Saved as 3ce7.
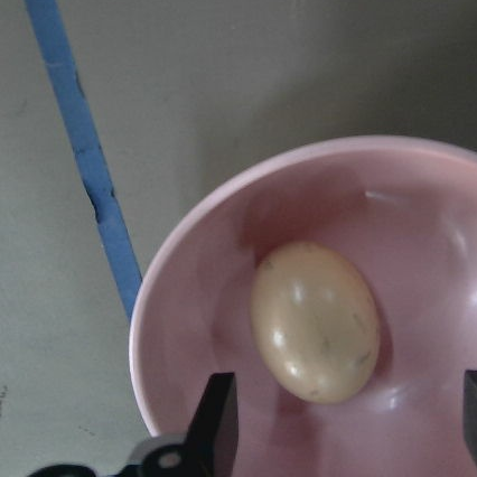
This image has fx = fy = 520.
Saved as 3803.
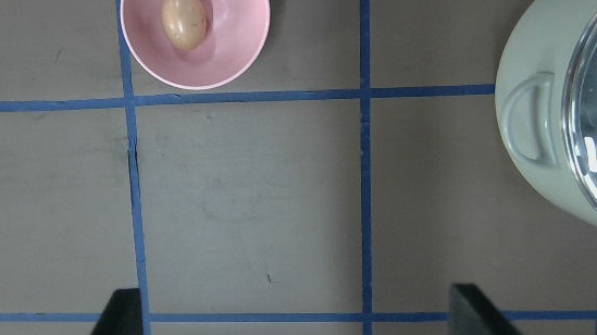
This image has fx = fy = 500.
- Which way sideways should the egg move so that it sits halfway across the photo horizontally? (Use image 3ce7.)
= left
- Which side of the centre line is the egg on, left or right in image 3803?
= left
